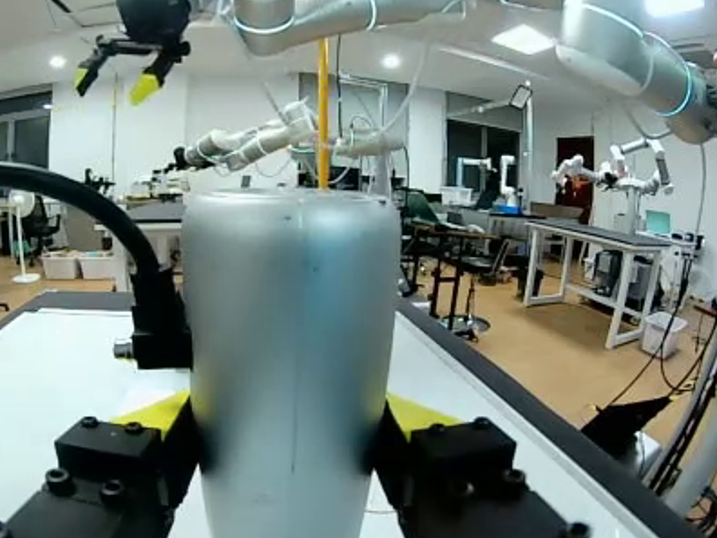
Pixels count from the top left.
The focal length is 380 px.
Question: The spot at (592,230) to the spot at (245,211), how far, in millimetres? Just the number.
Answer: 3479

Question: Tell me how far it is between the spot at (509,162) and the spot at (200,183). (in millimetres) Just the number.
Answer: 3748

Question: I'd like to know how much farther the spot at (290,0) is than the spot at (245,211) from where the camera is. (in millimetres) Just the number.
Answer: 390

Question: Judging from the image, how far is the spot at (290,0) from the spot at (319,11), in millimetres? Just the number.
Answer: 58

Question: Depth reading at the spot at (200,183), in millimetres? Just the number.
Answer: 3945

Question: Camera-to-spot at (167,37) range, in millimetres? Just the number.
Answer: 372

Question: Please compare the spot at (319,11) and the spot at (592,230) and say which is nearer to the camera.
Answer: spot at (319,11)

